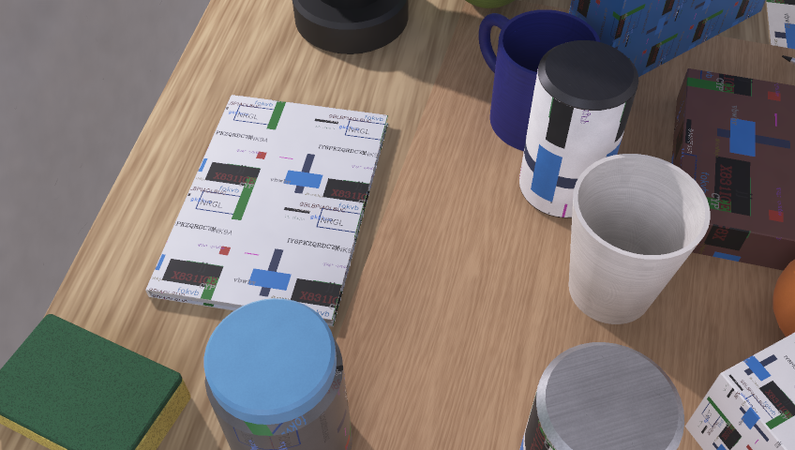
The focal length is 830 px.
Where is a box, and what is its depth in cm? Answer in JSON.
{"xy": [741, 164], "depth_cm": 60.7}
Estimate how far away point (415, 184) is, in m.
0.645
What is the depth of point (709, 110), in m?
0.640
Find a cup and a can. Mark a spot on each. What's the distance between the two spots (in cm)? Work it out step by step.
Cup: pixel (634, 222), depth: about 57.0 cm
Can: pixel (574, 120), depth: about 53.8 cm
Offset in the image plane: about 8.2 cm
Depth offset = 57.0 - 53.8 = 3.2 cm
Distance = sqrt(offset in the image plane^2 + depth offset^2) = sqrt(8.2^2 + 3.2^2) = 8.8 cm
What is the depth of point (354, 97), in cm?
70.5
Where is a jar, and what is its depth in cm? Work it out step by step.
Pixel: (277, 379)
Opposite edges: (205, 385), (343, 370)
Size in the image = sqrt((343 - 205)^2 + (385 - 370)^2) = 139 px
Physical size: about 7.1 cm
Depth = focal length * physical size / size in the image = 830 * 7.1 / 139 = 42.4 cm
